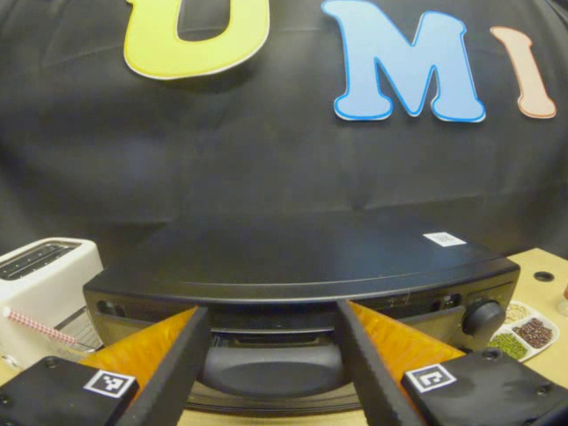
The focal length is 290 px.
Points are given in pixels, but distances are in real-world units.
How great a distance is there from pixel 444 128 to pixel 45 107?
865 millimetres

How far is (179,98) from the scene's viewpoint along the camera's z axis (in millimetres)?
443

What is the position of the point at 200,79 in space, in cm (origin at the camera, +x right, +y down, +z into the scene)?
(-14.9, -27.0, 43.6)

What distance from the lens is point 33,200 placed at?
18.10 inches

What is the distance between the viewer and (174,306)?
16.5 cm

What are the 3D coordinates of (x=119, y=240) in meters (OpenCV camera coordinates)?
(-0.335, 0.073, 0.506)

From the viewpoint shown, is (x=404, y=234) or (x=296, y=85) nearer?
(x=404, y=234)

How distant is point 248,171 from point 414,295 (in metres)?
0.386

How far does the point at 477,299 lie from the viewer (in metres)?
0.172

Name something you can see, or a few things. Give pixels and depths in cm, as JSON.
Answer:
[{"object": "black electric oven", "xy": [308, 268], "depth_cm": 21.0}]

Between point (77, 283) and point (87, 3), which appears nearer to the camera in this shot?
point (77, 283)

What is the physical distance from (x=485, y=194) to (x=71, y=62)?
98.6cm

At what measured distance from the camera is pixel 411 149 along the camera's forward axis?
0.494 meters

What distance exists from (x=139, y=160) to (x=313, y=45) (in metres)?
0.416

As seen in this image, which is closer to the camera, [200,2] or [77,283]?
[77,283]

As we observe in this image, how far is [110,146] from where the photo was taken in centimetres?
45.2

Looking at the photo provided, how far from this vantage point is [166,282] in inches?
7.32

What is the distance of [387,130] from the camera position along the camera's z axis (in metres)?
0.486
